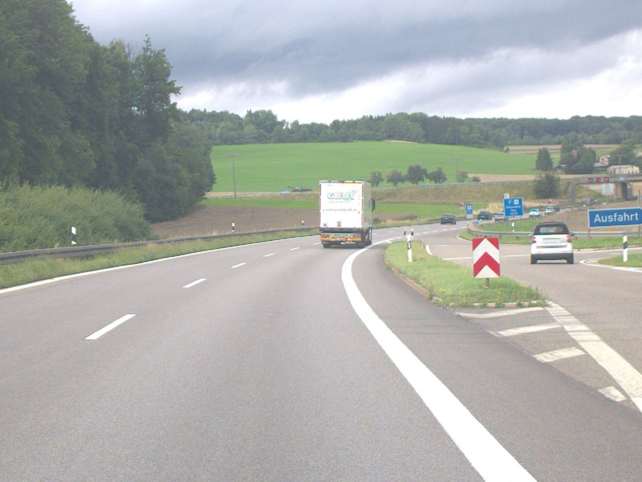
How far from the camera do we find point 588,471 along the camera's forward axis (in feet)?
34.9

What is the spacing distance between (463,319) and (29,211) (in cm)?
3234

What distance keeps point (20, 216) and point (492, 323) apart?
1309 inches

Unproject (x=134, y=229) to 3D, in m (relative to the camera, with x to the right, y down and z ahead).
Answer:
(-7.82, -0.47, 71.19)

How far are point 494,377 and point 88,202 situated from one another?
4842 centimetres

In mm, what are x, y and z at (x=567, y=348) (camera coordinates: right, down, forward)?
(2995, 1300, 20793)

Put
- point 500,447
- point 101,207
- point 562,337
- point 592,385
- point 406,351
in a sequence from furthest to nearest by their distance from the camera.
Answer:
point 101,207 > point 562,337 > point 406,351 > point 592,385 > point 500,447

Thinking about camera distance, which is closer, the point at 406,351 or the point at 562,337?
the point at 406,351

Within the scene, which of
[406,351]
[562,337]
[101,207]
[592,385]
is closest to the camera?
[592,385]

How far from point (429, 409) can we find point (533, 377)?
297 centimetres

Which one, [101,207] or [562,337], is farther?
[101,207]

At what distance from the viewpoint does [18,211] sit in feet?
186

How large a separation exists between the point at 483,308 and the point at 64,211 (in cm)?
3172

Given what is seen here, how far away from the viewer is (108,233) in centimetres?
6216

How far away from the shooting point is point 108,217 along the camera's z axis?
2598 inches

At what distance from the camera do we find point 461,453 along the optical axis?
37.1 feet

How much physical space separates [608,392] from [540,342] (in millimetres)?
6232

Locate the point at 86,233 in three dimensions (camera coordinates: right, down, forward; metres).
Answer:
(-7.53, -0.26, 54.42)

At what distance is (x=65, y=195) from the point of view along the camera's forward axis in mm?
62550

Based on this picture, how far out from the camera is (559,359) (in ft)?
62.6

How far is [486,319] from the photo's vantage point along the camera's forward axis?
89.1 feet

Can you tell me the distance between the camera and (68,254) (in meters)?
47.8
